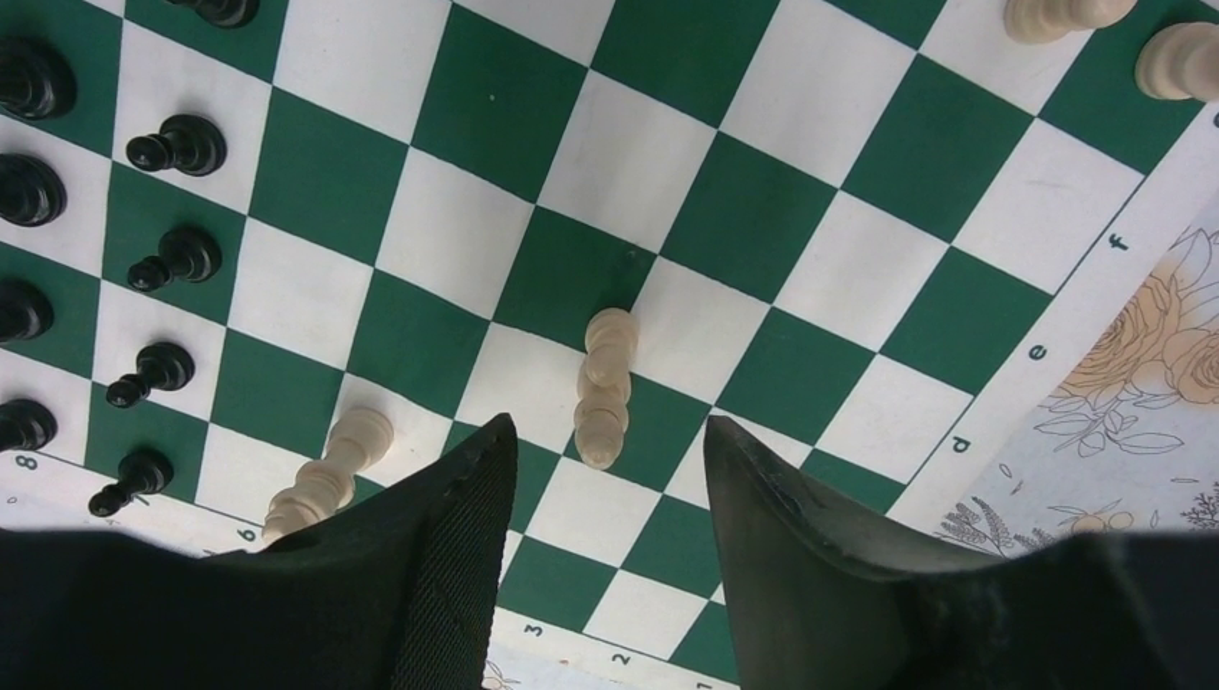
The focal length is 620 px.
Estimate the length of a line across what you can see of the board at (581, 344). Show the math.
True size ~ 32.9 cm
Opposite edges: (13, 344), (1090, 344)
Size in the image = 1090 - 13 = 1077 px
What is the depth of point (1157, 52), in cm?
14.9
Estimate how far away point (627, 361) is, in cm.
18.0
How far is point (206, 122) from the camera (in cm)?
16.2
